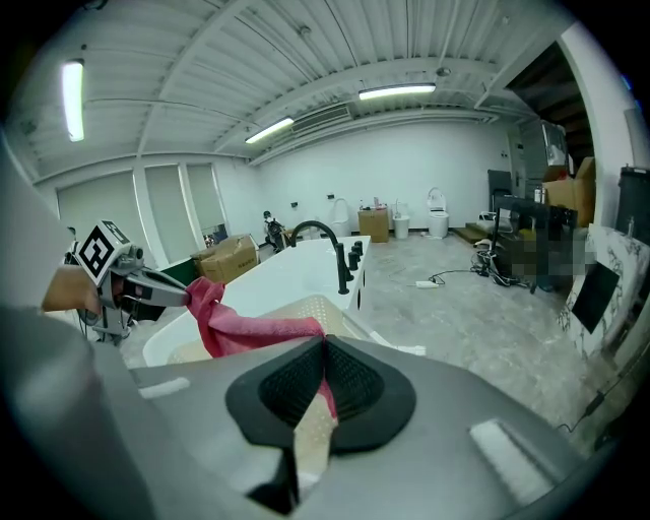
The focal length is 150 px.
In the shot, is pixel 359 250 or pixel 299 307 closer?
pixel 299 307

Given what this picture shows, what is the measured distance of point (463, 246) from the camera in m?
2.230

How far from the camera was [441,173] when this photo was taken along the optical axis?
275.4 centimetres

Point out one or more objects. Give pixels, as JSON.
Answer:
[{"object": "towel", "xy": [253, 334]}]

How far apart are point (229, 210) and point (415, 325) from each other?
4.675 meters

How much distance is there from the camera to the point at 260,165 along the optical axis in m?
4.362

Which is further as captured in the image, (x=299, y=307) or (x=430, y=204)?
(x=430, y=204)

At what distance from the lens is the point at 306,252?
1269 millimetres

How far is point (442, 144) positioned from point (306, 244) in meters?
3.920

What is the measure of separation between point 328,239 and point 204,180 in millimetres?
3911

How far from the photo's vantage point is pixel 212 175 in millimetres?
3282

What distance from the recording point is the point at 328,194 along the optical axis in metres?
4.009

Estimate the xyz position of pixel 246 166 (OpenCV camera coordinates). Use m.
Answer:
(-2.385, -2.933, 4.077)

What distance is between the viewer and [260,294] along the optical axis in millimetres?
729

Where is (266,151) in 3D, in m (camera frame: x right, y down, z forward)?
(-1.766, -3.405, 4.101)

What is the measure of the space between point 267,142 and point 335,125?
2042mm

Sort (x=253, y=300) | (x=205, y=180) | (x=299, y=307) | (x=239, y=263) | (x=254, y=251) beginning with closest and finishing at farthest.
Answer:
(x=299, y=307), (x=253, y=300), (x=239, y=263), (x=254, y=251), (x=205, y=180)

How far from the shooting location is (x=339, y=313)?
30.4cm
